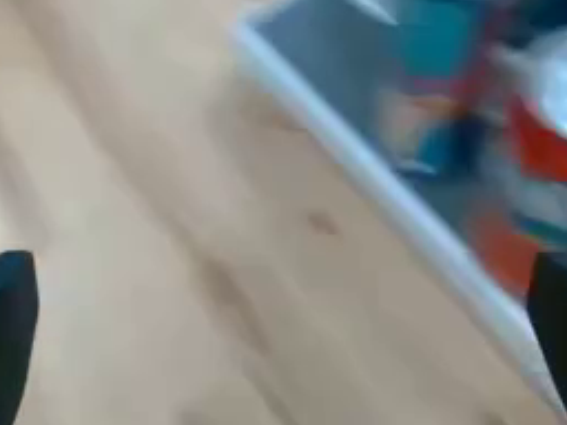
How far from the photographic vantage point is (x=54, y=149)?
18.17 inches

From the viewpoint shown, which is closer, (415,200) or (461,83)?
(461,83)

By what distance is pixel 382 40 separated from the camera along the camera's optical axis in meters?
0.429

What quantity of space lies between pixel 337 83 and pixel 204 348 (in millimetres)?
167

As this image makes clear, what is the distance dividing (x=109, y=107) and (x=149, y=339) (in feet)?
0.541

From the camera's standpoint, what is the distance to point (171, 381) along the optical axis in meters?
0.385

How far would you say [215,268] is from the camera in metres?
0.413

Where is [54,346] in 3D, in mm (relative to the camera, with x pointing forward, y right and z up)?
(399, -128, -74)

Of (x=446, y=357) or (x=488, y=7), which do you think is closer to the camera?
(x=488, y=7)

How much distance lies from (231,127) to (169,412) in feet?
0.586

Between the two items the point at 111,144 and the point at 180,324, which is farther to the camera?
the point at 111,144

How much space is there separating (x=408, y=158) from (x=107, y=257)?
183 millimetres

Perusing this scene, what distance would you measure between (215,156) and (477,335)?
0.602 ft

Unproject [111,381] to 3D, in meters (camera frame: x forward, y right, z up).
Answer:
(0.387, -0.092, -0.090)

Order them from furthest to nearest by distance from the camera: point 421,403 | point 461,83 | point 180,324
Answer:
point 180,324, point 421,403, point 461,83

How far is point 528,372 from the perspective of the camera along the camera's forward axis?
0.371m

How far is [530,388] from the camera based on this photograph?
1.208 ft

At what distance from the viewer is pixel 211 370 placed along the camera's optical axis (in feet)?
1.265

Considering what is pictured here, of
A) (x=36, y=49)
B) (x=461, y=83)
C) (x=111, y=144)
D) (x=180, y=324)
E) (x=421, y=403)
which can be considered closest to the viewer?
(x=461, y=83)

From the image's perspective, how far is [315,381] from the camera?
379mm

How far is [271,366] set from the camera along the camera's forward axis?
384 mm

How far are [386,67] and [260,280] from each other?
0.142 meters

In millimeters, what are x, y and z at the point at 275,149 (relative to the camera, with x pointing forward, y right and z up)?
(446, -6, 39)
